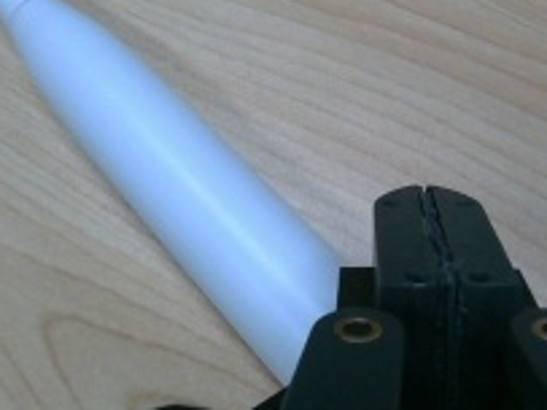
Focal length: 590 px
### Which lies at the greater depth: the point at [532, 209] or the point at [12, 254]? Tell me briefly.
The point at [12, 254] is the farther one.

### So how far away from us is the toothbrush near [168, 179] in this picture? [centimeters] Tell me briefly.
The depth is 13.8 cm.

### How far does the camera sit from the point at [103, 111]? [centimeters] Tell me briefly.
The point at [103, 111] sits about 15.0 cm away.

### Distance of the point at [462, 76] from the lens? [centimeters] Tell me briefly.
14.7 cm from the camera.

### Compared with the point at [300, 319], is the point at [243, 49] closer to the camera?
nope

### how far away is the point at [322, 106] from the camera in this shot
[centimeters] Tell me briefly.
15.2 cm or so.

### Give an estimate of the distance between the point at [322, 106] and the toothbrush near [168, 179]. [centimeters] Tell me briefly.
About 4.3 cm, straight-line.

